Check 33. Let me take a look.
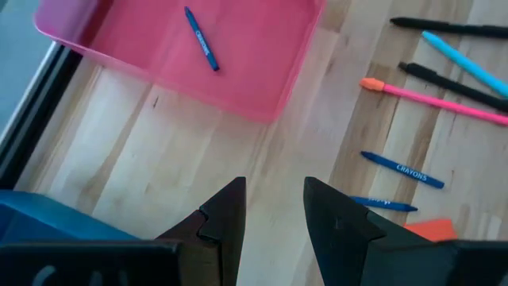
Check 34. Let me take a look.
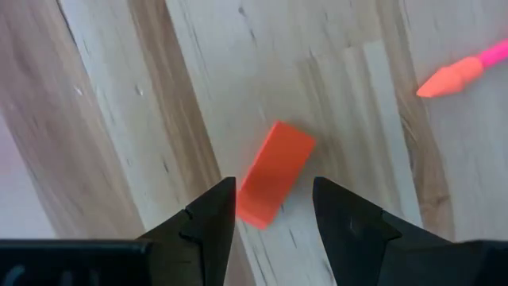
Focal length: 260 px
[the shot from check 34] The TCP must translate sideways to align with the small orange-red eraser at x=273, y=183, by 0.2 centimetres to the left.
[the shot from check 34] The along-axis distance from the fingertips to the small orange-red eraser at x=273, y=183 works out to 0.9 centimetres.
